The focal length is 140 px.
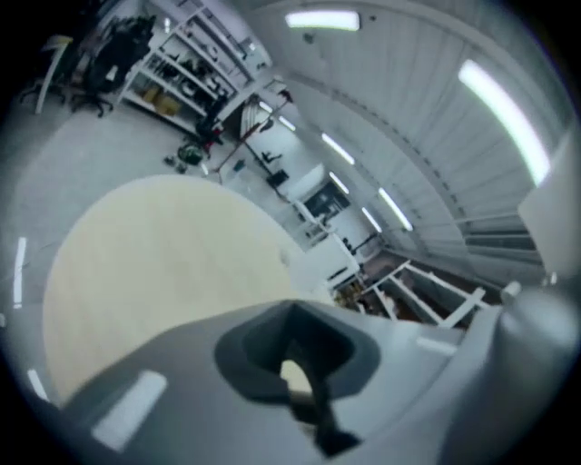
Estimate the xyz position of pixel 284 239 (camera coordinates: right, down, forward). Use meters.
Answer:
(-0.042, 0.034, 0.770)

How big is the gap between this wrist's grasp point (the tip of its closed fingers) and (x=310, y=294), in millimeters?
530

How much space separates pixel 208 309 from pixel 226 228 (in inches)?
10.14

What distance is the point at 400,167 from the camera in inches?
86.73

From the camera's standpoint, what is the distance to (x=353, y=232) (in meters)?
4.928

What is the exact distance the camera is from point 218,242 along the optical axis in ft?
1.133

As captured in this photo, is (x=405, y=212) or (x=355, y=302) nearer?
(x=355, y=302)

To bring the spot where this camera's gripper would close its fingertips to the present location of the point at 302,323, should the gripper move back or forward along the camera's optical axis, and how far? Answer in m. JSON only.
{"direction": "back", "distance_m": 0.021}

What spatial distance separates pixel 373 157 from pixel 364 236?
2951 millimetres

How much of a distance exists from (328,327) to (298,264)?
0.487 meters

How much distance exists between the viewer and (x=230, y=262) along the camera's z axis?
1.108 ft

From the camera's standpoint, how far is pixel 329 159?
4.673 meters

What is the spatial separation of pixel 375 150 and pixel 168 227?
3.618 metres

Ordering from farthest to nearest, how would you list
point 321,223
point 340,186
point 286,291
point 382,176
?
point 340,186 > point 321,223 > point 382,176 > point 286,291

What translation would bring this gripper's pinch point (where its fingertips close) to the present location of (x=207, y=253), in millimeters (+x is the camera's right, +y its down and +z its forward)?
(-207, -5, 181)

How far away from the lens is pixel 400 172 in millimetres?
2307

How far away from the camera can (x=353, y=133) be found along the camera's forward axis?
104.34 inches

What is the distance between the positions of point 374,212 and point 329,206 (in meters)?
1.747

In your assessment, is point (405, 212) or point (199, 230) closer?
point (199, 230)

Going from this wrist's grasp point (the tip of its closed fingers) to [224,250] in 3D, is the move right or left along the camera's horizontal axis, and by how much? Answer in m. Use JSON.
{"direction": "left", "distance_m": 0.189}

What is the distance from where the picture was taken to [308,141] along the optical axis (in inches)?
180.49

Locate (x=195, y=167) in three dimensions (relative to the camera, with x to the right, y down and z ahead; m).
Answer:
(-1.486, -1.016, 1.742)

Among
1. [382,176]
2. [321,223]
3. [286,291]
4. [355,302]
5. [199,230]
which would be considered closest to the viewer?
[199,230]

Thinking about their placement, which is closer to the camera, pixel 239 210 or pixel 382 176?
pixel 239 210

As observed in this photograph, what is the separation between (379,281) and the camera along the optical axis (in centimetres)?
261.5

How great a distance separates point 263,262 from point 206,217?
234mm

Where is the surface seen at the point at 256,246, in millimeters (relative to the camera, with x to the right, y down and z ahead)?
(-129, 49, 487)
